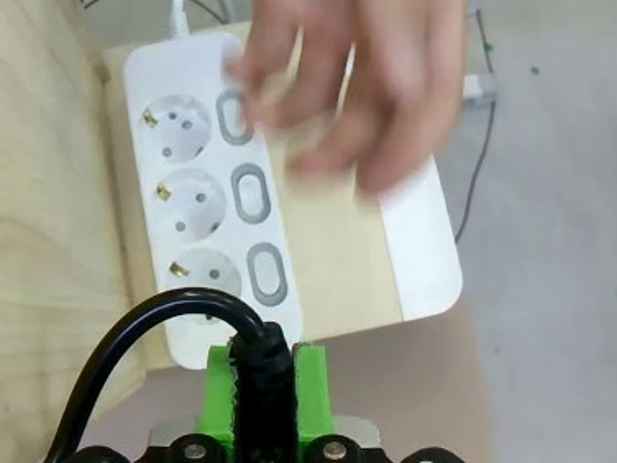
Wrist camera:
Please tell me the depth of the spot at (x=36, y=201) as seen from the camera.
17.4 centimetres.
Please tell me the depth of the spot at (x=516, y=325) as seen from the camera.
133.3 centimetres.
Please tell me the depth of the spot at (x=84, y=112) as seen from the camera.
26.6 centimetres.
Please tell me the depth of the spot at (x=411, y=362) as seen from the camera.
38.1 centimetres.
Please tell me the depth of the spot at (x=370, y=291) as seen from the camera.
33.3 centimetres.
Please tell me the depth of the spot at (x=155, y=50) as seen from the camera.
30.2 centimetres.
